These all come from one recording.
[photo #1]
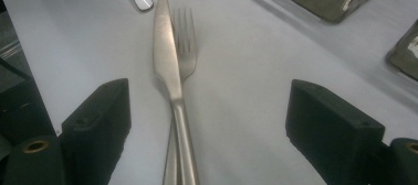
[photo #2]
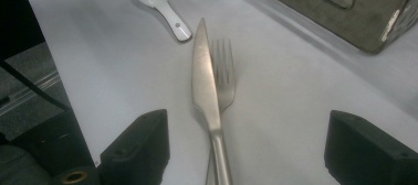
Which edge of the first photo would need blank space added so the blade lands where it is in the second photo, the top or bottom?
top
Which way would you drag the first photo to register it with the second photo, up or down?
down
